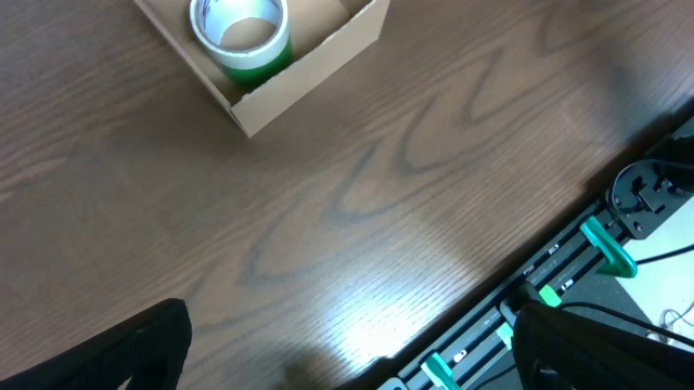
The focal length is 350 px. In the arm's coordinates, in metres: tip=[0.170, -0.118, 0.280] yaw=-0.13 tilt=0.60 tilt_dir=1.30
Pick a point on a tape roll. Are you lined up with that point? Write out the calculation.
Tape roll: pixel (252, 65)
Spot straight below the gripper: (321, 262)
Offset right in the image ≈ -0.072 m
Offset up in the image ≈ 0.189 m
Image right, in the arm's axes = (cos(yaw), sin(yaw)) = (cos(-0.13), sin(-0.13)) = (0.992, -0.130)
Image up, in the arm's axes = (-sin(yaw), cos(yaw)) = (0.130, 0.992)
Move = offset right × image right + offset up × image up = -0.072 × (0.992, -0.130) + 0.189 × (0.130, 0.992) = (-0.047, 0.197) m
Goal = tip + move = (0.170, -0.118) + (-0.047, 0.197) = (0.123, 0.079) m
Length of the move = √((-0.047)² + 0.197²) = 0.203 m
Lined up (within 0.02 m)? 0.203 ≥ 0.02, so no
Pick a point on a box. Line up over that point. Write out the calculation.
Box: pixel (329, 39)
Spot straight below the gripper: (321, 262)
Offset right in the image ≈ 0.000 m
Offset up in the image ≈ 0.200 m
Image right, in the arm's axes = (cos(yaw), sin(yaw)) = (cos(-0.13), sin(-0.13)) = (0.992, -0.130)
Image up, in the arm's axes = (-sin(yaw), cos(yaw)) = (0.130, 0.992)
Move = offset right × image right + offset up × image up = 0.000 × (0.992, -0.130) + 0.200 × (0.130, 0.992) = (0.026, 0.198) m
Goal = tip + move = (0.170, -0.118) + (0.026, 0.198) = (0.196, 0.080) m
Length of the move = √(0.026² + 0.198²) = 0.200 m
Lined up to begin with (within 0.02 m)? 0.200 ≥ 0.02, so no
